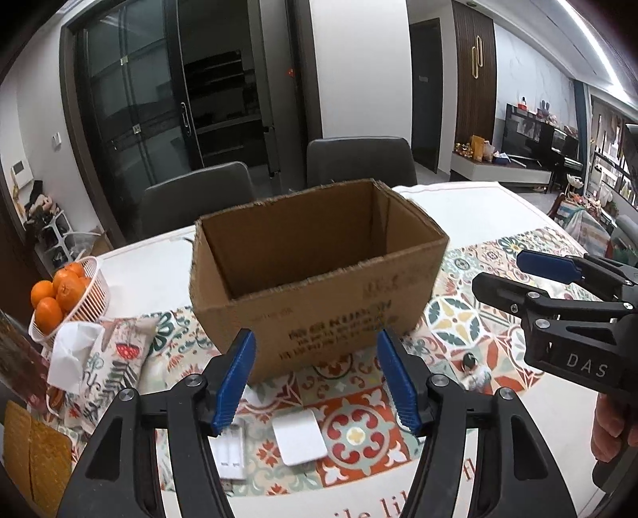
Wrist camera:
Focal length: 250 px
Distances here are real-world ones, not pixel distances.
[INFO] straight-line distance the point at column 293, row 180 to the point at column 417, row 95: 246.0 centimetres
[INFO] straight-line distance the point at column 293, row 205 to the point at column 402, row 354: 23.5 centimetres
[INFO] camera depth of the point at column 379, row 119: 122.6 centimetres
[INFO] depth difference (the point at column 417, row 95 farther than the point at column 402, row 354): 237.6 centimetres
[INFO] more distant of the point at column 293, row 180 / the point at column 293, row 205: the point at column 293, row 180
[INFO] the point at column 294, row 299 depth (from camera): 18.2 centimetres
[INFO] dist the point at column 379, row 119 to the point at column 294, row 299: 144.7 centimetres
